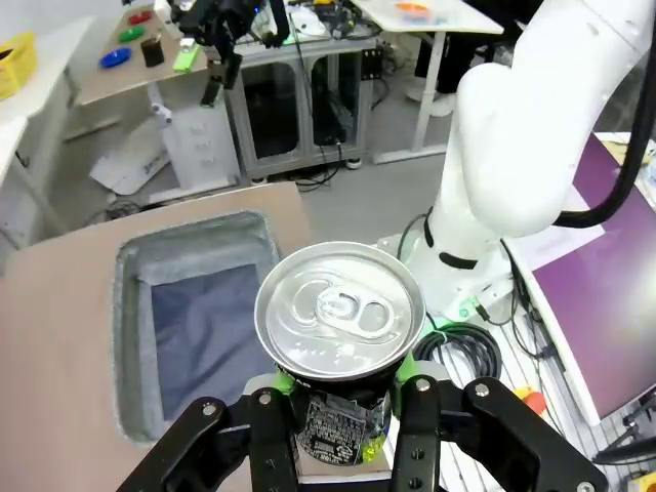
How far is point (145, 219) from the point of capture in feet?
1.956

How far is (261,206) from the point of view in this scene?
2.059 ft

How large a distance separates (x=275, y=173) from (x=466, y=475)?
1690 millimetres

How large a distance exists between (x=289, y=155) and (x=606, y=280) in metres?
1.555

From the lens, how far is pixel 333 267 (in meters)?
0.121

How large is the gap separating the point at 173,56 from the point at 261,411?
5.155 ft

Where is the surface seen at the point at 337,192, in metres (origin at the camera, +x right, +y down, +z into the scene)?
(0.047, -0.301, 1.855)

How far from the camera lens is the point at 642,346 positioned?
498mm

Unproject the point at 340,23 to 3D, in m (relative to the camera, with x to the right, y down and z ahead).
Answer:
(0.053, -0.971, 1.371)

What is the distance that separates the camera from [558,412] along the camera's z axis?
0.558 meters

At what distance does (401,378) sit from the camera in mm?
113

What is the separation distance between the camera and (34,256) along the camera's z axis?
20.84 inches

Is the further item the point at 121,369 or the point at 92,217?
the point at 92,217

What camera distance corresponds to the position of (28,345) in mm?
435

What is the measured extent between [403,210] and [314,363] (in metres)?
1.761

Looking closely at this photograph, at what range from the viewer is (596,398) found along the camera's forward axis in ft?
1.517

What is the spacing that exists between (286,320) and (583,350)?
2.032 ft

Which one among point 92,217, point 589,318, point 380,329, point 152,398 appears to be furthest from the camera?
point 92,217

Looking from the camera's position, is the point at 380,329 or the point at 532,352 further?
the point at 532,352

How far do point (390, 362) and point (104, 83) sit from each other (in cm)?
155.9

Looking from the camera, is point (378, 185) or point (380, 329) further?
point (378, 185)

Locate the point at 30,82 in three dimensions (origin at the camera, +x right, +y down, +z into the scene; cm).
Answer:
(-134.6, -76.5, 115.1)

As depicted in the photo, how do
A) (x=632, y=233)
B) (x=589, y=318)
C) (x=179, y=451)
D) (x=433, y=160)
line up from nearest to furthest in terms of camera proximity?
(x=179, y=451) → (x=589, y=318) → (x=632, y=233) → (x=433, y=160)
